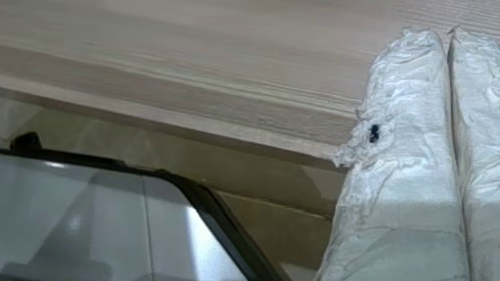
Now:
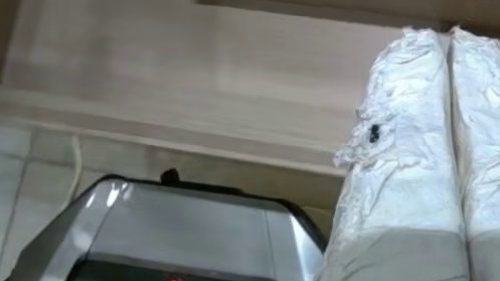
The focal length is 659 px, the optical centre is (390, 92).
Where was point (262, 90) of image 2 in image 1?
[173, 11]
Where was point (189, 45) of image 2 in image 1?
out of view
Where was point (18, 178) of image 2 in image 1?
out of view
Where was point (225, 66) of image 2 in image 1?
out of view
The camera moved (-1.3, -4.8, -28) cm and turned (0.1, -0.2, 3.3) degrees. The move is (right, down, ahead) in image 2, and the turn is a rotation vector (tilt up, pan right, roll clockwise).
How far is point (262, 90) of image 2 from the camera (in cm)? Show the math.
Match in image 1: (173, 11)
Lens distortion: small
Corrected for the turn = (173, 11) rotated by (-0.1, 0.2, -3.3) degrees = (171, 25)
Disparity in x = 171 - 262 = -91 px
Pixels from centre = 171 - 390 = -219 px
Depth = (focal length * move right - pixels from centre * move ahead) / disparity = (659 * (-1.3) - (-219) * (-28)) / (-91) = (-856.7 - 6132) / (-91) = -6988.7 / (-91) = 76.8 cm
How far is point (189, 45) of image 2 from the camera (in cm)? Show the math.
Match in image 1: out of view, so can't triangulate
Depth ≈ 79.2 cm
